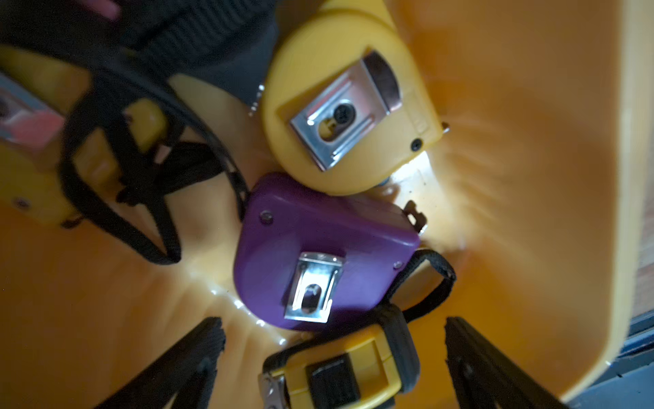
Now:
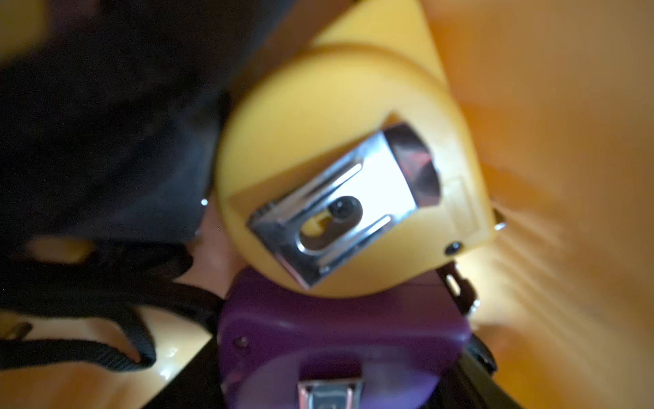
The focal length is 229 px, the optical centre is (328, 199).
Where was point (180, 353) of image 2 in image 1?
[204, 259]
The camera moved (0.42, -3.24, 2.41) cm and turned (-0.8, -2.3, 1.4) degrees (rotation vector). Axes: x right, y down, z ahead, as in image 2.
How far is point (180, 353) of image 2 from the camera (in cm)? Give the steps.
In image 1: (204, 259)
Lens distortion: small, but non-square pixels can throw off triangulation
Estimated depth: about 9.7 cm
